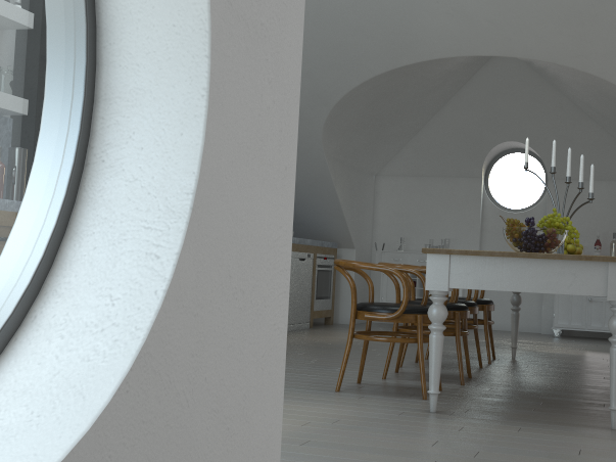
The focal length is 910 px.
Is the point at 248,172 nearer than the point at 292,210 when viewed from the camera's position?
Yes

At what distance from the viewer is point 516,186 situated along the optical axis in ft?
149

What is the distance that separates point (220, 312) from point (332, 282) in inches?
343

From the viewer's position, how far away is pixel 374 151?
1072 centimetres

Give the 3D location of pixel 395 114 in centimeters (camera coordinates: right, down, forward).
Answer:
(98, -129, 1003)

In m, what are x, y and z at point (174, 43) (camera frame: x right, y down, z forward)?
(-0.27, -0.38, 1.85)

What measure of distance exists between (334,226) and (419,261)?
1087 mm

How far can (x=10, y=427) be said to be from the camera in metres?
1.50

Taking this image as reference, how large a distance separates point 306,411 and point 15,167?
3292cm

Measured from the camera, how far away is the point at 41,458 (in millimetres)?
1415

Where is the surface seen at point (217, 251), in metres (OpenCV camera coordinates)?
(-0.19, 0.04, 1.89)

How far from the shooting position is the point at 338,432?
3.74m

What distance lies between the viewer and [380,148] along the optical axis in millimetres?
10749

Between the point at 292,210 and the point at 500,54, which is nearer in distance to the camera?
the point at 292,210

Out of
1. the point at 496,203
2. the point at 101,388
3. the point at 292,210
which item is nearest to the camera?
the point at 101,388

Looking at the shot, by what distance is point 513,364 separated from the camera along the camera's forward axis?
272 inches

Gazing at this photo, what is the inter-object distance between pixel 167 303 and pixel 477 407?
3217mm

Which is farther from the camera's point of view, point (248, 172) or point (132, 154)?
point (248, 172)

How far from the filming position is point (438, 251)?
4344 millimetres

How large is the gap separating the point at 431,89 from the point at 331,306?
9.06 ft

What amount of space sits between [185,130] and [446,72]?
7854 millimetres

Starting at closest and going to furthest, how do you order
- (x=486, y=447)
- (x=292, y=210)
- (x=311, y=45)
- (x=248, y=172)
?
1. (x=248, y=172)
2. (x=292, y=210)
3. (x=486, y=447)
4. (x=311, y=45)

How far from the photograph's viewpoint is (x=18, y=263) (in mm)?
17346
